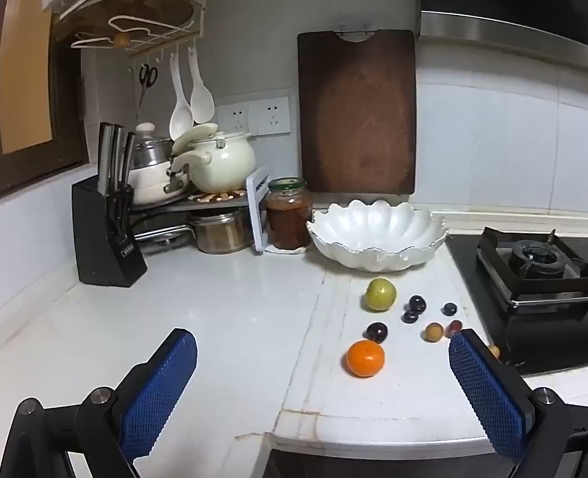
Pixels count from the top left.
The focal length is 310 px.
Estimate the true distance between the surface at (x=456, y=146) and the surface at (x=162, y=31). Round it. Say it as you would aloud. Seventy-four centimetres
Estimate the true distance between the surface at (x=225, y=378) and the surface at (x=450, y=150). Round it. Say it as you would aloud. Sixty-seven centimetres
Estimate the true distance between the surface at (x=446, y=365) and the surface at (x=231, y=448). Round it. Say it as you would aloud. Twenty-seven centimetres
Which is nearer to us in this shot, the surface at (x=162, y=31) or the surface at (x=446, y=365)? The surface at (x=446, y=365)
